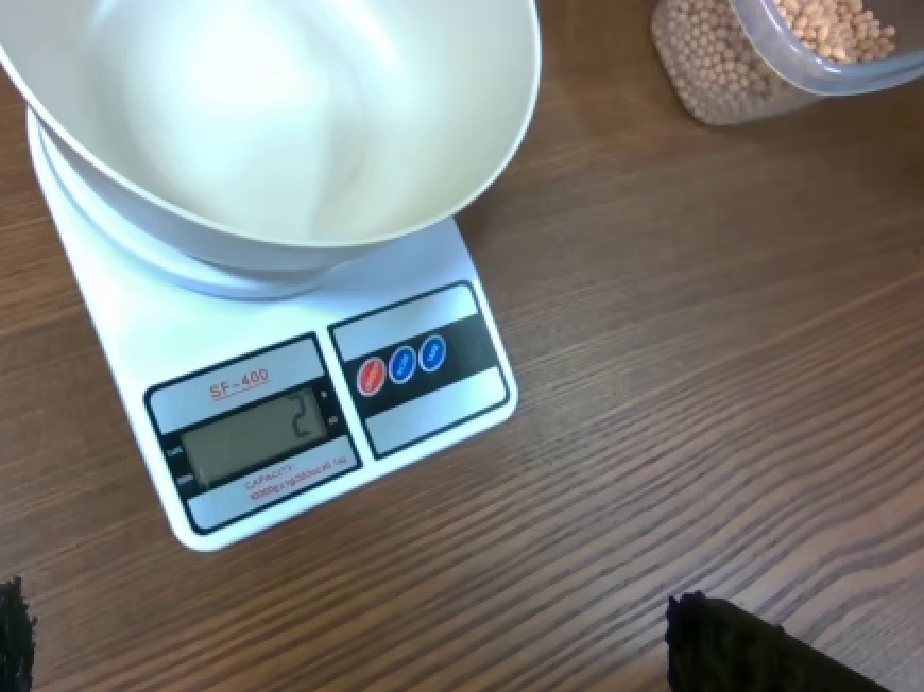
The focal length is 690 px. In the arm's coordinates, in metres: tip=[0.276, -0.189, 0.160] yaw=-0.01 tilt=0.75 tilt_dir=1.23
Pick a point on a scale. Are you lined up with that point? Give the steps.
Scale: at (306, 378)
Where the gripper would land if lowered straight down: (225, 580)
Error right in the image ≈ 0.024 m
Error up in the image ≈ 0.074 m
Image right, in the arm's axes = (cos(yaw), sin(yaw)) = (cos(-0.01), sin(-0.01)) = (1.000, -0.010)
Image up, in the arm's axes = (-sin(yaw), cos(yaw)) = (0.010, 1.000)
Move = error right × image right + error up × image up = 0.024 × (1.000, -0.010) + 0.074 × (0.010, 1.000) = (0.025, 0.074) m
Goal = tip + move = (0.276, -0.189) + (0.025, 0.074) = (0.301, -0.115) m
Length of the move = √(0.025² + 0.074²) = 0.078 m
Lined up (within 0.02 m)? 0.078 ≥ 0.02, so no
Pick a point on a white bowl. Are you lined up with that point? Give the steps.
White bowl: at (287, 128)
Where the gripper would land if lowered straight down: (225, 580)
Error right in the image ≈ 0.008 m
Error up in the image ≈ 0.166 m
Image right, in the arm's axes = (cos(yaw), sin(yaw)) = (cos(-0.01), sin(-0.01)) = (1.000, -0.010)
Image up, in the arm's axes = (-sin(yaw), cos(yaw)) = (0.010, 1.000)
Move = error right × image right + error up × image up = 0.008 × (1.000, -0.010) + 0.166 × (0.010, 1.000) = (0.010, 0.166) m
Goal = tip + move = (0.276, -0.189) + (0.010, 0.166) = (0.286, -0.023) m
Length of the move = √(0.010² + 0.166²) = 0.166 m
Lined up (within 0.02 m)? 0.166 ≥ 0.02, so no
